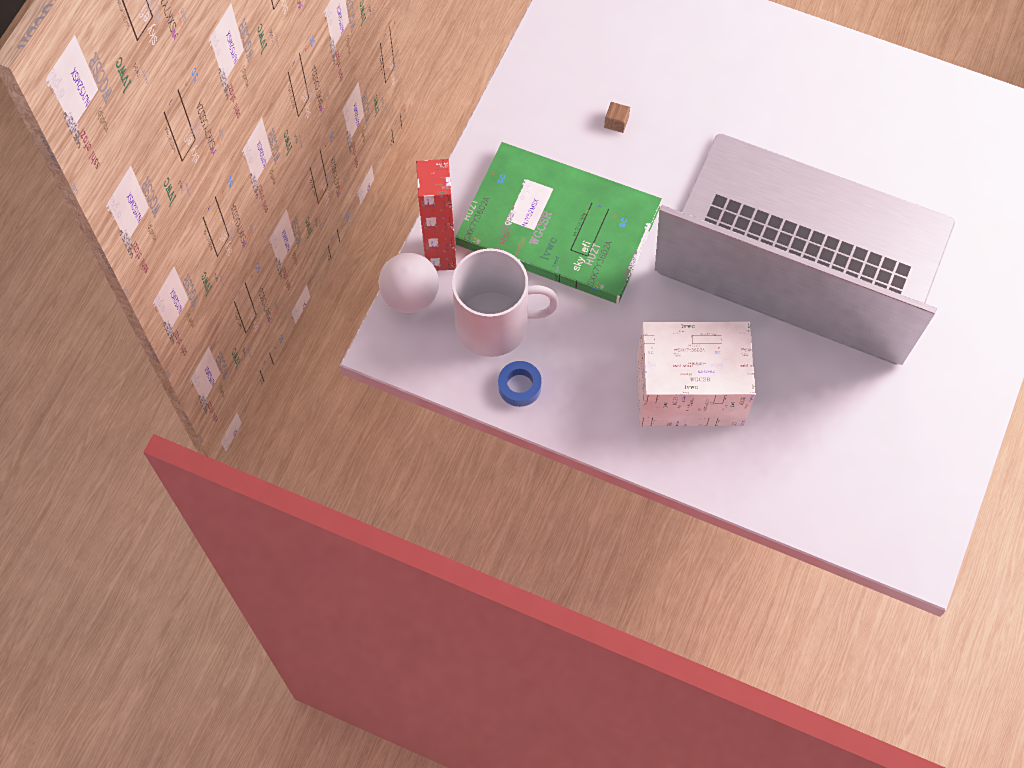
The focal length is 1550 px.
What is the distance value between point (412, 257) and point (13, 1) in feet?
4.687

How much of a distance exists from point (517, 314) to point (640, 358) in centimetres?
15.9

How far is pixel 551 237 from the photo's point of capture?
6.459ft

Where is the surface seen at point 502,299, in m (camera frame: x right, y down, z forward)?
(-0.012, -0.106, 1.954)

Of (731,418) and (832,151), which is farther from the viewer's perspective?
(832,151)

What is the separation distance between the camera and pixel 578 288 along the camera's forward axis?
1.960 m

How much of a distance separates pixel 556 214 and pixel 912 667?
100.1 centimetres

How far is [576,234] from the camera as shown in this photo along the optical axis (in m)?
1.970

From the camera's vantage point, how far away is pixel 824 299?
5.955 feet

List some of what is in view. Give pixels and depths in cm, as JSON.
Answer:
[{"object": "box", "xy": [436, 213], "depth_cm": 184.1}, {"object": "book", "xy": [560, 221], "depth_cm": 197.8}]

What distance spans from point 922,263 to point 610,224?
1.302 feet

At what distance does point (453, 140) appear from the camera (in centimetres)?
284.9

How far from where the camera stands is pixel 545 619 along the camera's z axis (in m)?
1.381

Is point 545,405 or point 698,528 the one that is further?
point 698,528

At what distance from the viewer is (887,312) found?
69.74 inches

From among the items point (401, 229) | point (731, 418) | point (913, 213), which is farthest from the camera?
point (401, 229)

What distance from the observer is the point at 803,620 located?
98.03 inches

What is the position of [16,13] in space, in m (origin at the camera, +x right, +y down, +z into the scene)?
(-0.942, -0.704, 2.955)
